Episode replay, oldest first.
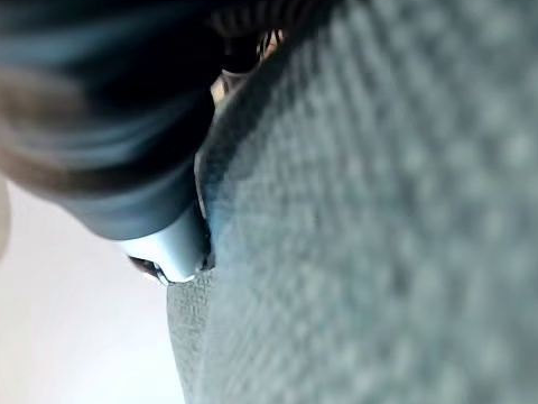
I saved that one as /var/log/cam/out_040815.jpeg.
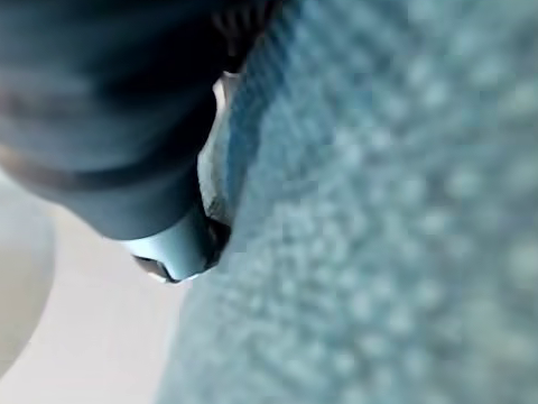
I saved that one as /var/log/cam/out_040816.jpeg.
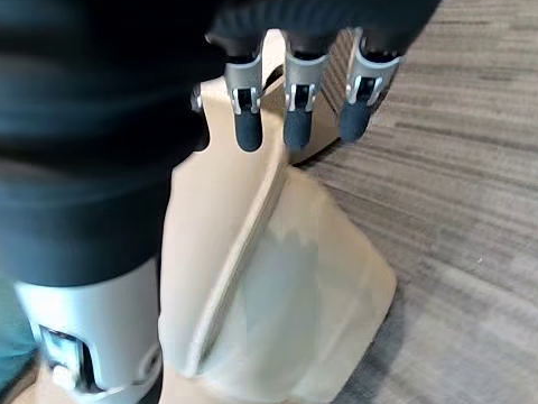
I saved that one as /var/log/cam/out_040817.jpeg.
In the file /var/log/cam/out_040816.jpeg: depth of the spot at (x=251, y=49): 77 millimeters
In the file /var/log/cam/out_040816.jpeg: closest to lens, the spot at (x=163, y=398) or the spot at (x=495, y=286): the spot at (x=495, y=286)
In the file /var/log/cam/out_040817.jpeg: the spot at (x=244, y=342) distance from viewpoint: 347 millimeters
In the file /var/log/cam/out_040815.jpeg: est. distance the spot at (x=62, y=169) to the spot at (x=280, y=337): 50 millimeters
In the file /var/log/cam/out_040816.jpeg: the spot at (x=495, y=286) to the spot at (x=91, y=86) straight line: 60 millimeters
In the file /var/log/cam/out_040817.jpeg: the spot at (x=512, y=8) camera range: 793 millimeters
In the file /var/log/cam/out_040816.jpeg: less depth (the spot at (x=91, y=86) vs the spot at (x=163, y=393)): the spot at (x=91, y=86)
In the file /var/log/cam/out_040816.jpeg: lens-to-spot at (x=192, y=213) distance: 77 millimeters
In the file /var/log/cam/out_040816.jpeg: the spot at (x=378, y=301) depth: 63 millimeters
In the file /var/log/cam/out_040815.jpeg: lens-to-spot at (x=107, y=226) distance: 78 millimeters
